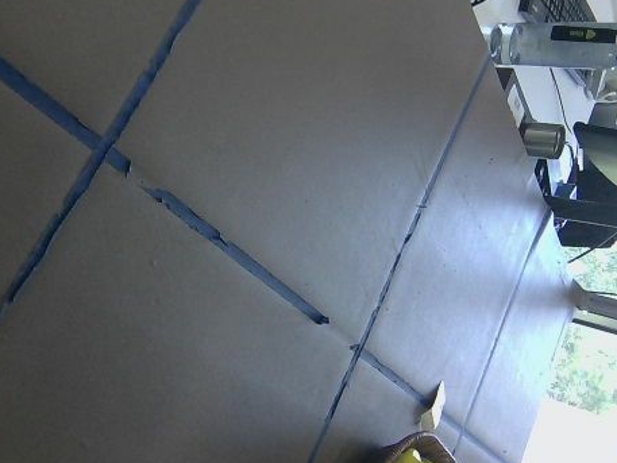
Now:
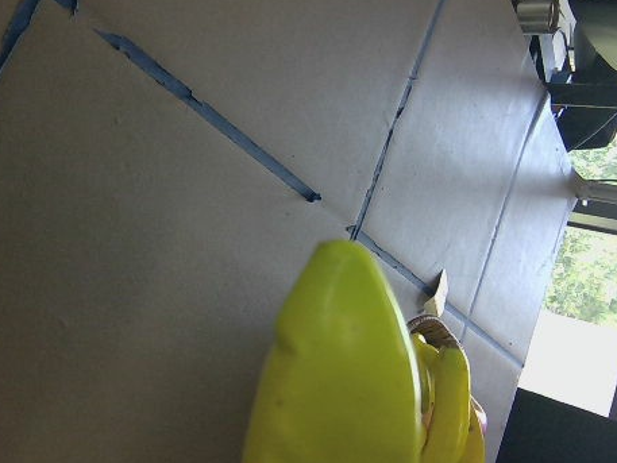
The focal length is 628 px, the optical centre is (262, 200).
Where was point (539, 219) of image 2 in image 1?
[538, 329]
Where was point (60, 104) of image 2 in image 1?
[105, 252]
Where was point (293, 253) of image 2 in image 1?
[299, 372]
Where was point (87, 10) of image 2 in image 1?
[138, 171]
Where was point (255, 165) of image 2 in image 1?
[271, 294]
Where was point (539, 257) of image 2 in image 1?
[537, 365]
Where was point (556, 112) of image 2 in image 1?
[559, 224]
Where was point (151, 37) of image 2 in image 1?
[190, 189]
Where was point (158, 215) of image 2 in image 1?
[179, 344]
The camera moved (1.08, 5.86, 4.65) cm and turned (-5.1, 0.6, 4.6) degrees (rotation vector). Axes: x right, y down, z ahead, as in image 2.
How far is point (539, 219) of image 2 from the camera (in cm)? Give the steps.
In image 1: (538, 329)
Lens distortion: small
With the camera's turn undone = (538, 329) rotated by (5.1, -0.6, -4.6) degrees = (534, 249)
Disparity in y = 249 - 219 = 30 px
Pixels from centre = 249 - 200 = 49 px
Depth = (focal length × move down - pixels from centre × move ahead) / disparity = (628 × 5.86 - 49 × 4.65) / 30 = (3680.08 - 227.85) / 30 = 3452.23 / 30 = 115.1 cm
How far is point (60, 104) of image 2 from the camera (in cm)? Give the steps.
In image 1: (105, 252)
Lens distortion: small
With the camera's turn undone = (105, 252) rotated by (5.1, -0.6, -4.6) degrees = (101, 209)
Disparity in y = 209 - 104 = 105 px
Pixels from centre = 209 - 200 = 9 px
Depth = (focal length × move down - pixels from centre × move ahead) / disparity = (628 × 5.86 - 9 × 4.65) / 105 = (3680.08 - 41.85) / 105 = 3638.23 / 105 = 34.6 cm
